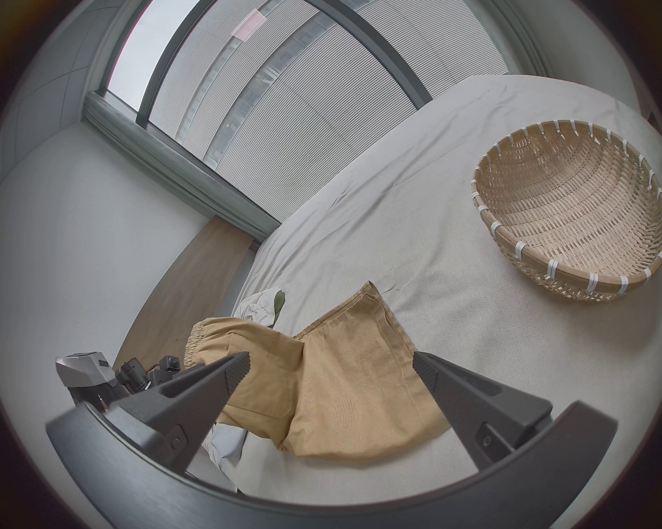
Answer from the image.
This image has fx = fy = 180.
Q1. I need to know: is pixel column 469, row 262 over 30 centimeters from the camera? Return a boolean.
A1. False

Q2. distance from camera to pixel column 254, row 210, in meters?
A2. Approximately 1.299 meters

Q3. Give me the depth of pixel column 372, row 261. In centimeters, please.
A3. Approximately 36.5 centimeters

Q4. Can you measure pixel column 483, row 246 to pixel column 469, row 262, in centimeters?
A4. Approximately 3.4 centimeters

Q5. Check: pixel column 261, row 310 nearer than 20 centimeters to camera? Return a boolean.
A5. False

